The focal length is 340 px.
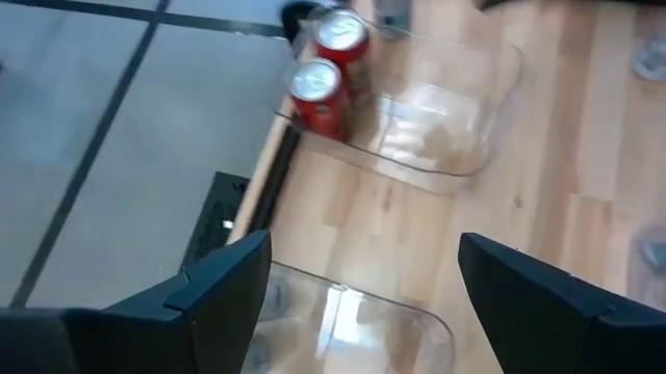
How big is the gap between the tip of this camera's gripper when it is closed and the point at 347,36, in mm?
321

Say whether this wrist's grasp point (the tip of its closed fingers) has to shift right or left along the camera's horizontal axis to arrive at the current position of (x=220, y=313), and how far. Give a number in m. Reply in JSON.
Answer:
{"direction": "left", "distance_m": 0.035}

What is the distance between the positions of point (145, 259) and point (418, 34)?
4.463ft

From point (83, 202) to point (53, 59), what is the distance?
0.90 m

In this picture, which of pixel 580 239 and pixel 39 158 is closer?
pixel 580 239

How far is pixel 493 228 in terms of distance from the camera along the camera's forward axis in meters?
0.41

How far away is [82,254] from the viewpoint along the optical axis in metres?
1.43

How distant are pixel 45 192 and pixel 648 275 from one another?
2.07 metres

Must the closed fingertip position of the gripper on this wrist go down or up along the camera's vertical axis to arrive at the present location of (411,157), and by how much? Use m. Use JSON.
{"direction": "up", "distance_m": 0.063}

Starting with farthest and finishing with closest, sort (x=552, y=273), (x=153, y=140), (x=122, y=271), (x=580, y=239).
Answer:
(x=153, y=140), (x=122, y=271), (x=580, y=239), (x=552, y=273)

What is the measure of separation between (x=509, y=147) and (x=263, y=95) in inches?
49.12

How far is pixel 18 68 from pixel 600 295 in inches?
101.90

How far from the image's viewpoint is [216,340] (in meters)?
0.07

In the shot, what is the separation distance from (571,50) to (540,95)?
8.3cm

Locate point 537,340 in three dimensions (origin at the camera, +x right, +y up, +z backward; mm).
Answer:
(43, -32, -71)

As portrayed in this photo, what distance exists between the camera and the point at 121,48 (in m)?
1.73

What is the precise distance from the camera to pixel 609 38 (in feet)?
1.49

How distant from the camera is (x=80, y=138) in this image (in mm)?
1608

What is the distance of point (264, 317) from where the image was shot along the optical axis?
42.0 cm

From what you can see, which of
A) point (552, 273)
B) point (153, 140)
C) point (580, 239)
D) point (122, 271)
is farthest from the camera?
point (153, 140)

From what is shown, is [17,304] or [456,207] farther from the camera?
[17,304]

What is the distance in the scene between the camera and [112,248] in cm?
141.2

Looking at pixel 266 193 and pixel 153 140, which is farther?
pixel 153 140

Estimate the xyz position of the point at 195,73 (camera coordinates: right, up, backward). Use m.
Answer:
(-0.673, 0.558, -1.597)

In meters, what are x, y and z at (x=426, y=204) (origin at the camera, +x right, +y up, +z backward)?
(0.115, -0.018, -0.430)

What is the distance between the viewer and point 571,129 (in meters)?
0.43

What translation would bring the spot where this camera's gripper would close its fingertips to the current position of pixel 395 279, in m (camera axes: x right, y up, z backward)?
(0.062, -0.090, -0.300)
